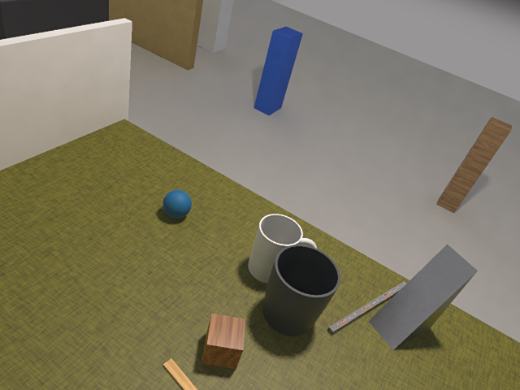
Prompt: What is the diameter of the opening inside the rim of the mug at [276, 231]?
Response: 67 mm.

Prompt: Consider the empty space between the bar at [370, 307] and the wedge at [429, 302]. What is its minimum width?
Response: 13 mm.

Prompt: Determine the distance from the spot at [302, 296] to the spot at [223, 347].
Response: 122 mm.

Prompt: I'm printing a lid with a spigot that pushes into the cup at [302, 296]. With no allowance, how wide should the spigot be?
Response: 90 mm.

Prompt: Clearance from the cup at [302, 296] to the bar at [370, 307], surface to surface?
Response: 23 mm.

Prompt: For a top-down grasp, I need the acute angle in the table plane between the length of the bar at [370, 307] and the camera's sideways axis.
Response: 37°.

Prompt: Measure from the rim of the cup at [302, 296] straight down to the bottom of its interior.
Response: 99 mm.

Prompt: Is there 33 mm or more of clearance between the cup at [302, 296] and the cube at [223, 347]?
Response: Yes.

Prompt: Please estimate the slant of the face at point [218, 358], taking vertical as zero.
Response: 0°.

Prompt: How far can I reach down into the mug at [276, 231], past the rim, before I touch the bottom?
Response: 91 mm.

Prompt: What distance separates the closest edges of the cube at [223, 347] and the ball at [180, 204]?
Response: 225 mm.

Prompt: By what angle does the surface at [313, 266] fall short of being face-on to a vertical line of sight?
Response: 88°.

